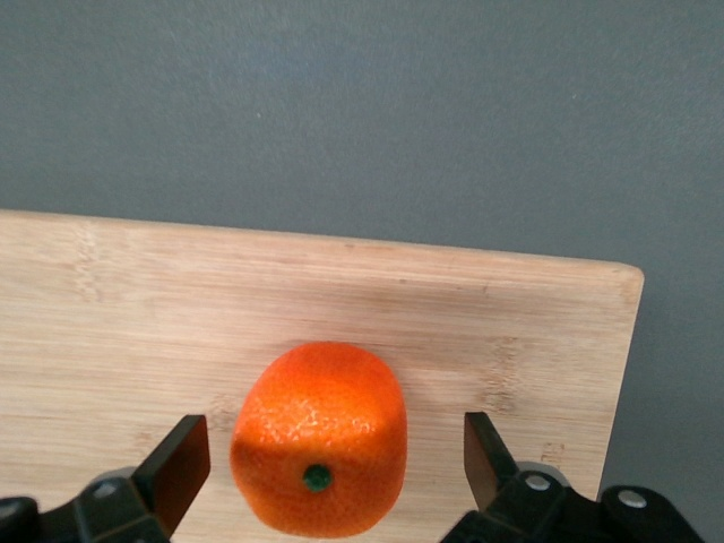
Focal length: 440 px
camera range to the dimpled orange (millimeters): 142
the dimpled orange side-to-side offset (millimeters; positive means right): -4
